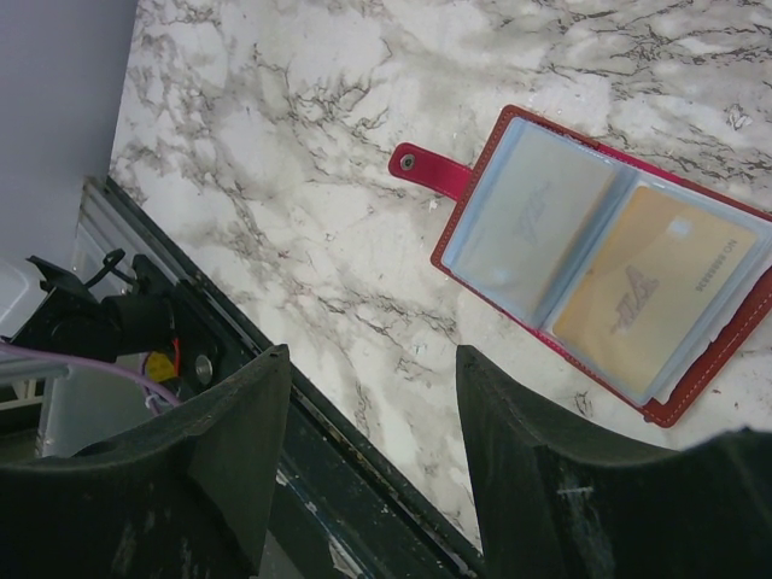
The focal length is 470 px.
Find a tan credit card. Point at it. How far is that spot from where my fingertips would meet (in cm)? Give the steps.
Where the fingertips would meet: at (371, 355), depth ≈ 14.9 cm
Tan credit card: at (668, 253), depth ≈ 21.3 cm
Ahead = object depth − fingertip depth = 21.3 − 14.9 = 6.4 cm
Right of the fingertips ≈ 13.2 cm
Down from the fingertips ≈ -3.7 cm
Total distance = √(ahead² + right² + down²) = √(6.4² + 13.2² + (-3.7)²) = 15.1 cm
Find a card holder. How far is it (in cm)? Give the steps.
Pixel: (625, 264)
Opposite edges: (481, 154), (741, 342)
Span in pixels = √((741 − 481)² + (342 − 154)²) = 321 px
Real span ≈ 15.8 cm
Distance = focal length × real span / span in pixels = 470 × 15.8 / 321 = 23.1 cm
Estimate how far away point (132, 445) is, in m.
0.073
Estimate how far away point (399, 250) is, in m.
0.324
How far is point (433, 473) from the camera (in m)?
0.317
